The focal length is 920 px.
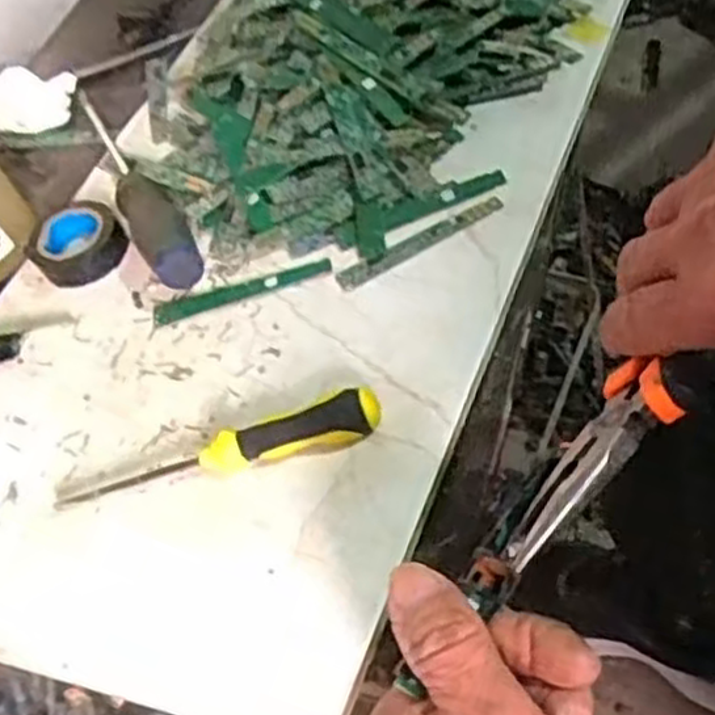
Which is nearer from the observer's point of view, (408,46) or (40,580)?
(40,580)

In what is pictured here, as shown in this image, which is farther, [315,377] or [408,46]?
[408,46]

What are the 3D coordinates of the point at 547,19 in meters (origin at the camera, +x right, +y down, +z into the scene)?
(0.118, -0.204, 0.573)

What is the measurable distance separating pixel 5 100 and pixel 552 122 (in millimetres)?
360

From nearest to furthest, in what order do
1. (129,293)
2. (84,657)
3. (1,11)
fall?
(84,657) < (129,293) < (1,11)

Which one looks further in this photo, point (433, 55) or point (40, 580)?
point (433, 55)

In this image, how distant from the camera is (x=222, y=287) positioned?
52.2cm

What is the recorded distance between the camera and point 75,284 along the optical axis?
21.82 inches

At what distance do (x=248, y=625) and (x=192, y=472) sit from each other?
82mm

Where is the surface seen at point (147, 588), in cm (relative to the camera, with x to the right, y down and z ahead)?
(-9.0, 10.4, 41.9)

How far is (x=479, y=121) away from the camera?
548 mm

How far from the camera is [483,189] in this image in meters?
0.51

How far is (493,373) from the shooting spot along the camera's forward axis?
1.495ft

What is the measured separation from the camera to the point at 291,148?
545 mm

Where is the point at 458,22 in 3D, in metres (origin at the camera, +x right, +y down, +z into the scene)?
(0.063, -0.195, 0.566)

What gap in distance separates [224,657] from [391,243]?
23.4cm

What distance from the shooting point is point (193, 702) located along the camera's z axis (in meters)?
0.38

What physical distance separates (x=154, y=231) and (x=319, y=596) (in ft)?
0.75

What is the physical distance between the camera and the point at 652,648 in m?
0.69

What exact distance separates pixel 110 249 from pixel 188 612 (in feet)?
0.76

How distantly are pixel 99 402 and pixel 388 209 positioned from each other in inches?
7.16

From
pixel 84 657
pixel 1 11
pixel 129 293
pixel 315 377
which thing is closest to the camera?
pixel 84 657

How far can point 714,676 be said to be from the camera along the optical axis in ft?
2.24
